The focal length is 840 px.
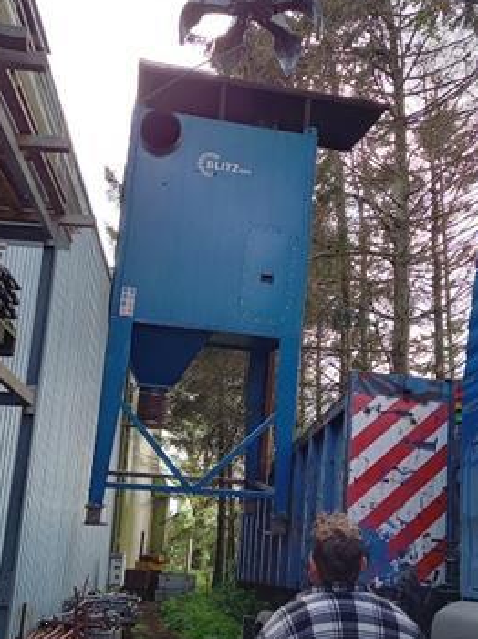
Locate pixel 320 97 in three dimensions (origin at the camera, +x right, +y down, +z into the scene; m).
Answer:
(0.81, -2.19, 8.30)

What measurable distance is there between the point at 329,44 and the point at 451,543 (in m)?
8.76

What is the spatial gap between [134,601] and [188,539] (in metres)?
29.3

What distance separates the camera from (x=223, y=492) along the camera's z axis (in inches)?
288

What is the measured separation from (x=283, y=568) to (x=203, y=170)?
3776 millimetres

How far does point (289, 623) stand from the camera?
2.60 meters

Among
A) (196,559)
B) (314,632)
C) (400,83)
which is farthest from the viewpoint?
(196,559)

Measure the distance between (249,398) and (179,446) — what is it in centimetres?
1209

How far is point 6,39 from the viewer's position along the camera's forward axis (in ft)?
14.5

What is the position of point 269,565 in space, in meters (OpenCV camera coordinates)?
(0.32, 2.59, 8.81)

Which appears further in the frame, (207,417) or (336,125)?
(207,417)

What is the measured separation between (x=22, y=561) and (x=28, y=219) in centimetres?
449

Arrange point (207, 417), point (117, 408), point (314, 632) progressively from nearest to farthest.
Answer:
point (314, 632), point (117, 408), point (207, 417)

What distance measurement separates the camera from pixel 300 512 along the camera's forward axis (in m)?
7.26

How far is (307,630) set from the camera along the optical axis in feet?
8.46

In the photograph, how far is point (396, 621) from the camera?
105 inches

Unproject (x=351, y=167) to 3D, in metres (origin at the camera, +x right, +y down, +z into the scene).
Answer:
(1.63, -2.21, 12.16)

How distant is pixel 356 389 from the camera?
5.32m

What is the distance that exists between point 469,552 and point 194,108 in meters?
6.16

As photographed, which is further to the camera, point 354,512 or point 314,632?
point 354,512

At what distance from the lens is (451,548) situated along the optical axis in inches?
185

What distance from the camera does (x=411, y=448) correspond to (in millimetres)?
5114

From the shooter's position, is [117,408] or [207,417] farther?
[207,417]
